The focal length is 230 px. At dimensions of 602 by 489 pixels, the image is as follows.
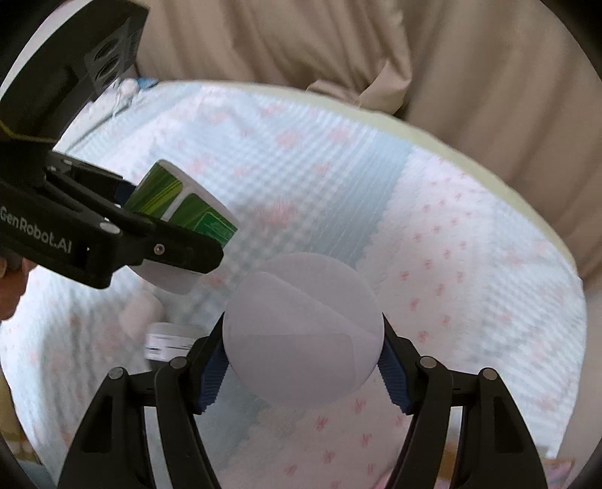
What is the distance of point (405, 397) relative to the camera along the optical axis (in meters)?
0.065

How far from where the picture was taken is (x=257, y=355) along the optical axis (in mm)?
84

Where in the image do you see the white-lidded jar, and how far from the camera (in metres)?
(303,331), 0.086 metres

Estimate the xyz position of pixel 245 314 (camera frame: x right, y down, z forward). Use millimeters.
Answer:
(-22, 24, 89)

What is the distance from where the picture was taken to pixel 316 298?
0.092 meters

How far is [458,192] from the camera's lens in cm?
29.7

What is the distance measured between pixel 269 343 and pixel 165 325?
0.486ft

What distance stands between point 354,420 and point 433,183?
335 millimetres

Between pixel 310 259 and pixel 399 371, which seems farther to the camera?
pixel 310 259

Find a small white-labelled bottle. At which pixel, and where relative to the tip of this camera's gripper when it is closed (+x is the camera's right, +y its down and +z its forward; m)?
(169, 340), offset (-0.115, 0.038, 0.039)

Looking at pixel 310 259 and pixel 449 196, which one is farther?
pixel 449 196

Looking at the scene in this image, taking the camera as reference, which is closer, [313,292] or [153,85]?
[313,292]

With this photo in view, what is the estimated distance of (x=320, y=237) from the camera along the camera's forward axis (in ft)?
0.856

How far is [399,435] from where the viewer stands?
0.158 meters

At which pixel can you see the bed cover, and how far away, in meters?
[452, 245], 0.255 meters

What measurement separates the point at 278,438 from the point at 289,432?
0.012m

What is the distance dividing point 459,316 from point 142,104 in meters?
0.927

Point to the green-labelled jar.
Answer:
[184,222]

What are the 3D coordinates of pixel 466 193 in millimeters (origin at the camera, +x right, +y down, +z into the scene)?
(270, -99, 297)

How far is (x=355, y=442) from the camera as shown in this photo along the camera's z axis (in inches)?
6.24

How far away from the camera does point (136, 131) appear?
0.402 m
